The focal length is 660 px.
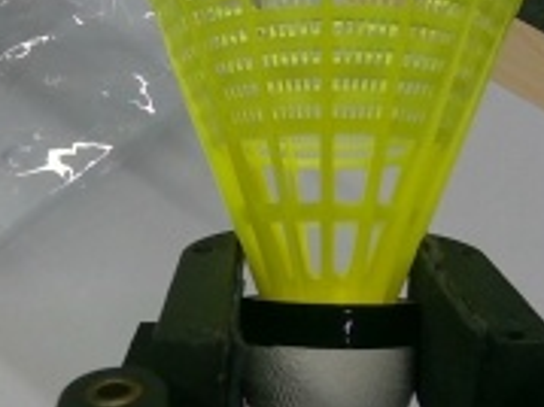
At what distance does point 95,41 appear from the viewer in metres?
0.396

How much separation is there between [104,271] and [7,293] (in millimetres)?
44

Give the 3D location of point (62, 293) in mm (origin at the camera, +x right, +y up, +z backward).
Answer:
(-95, -41, -297)

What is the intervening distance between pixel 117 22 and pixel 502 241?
0.842ft

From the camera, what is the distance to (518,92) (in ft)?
1.432

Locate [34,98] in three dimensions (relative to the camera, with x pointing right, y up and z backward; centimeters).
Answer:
(-12.9, 5.7, -36.5)

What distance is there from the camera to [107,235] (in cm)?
31.7

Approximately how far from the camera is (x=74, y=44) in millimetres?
393

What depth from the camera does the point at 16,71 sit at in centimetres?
37.6

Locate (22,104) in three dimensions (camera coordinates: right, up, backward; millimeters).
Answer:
(-135, 53, -362)

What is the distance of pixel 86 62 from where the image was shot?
0.385 meters

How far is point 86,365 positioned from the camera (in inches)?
10.91

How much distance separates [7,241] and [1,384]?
0.071m

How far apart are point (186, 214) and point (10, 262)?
0.280 ft

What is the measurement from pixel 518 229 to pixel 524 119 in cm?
7.9

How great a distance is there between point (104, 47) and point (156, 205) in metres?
0.120

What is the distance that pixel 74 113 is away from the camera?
362 mm

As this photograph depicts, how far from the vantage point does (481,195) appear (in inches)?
13.79
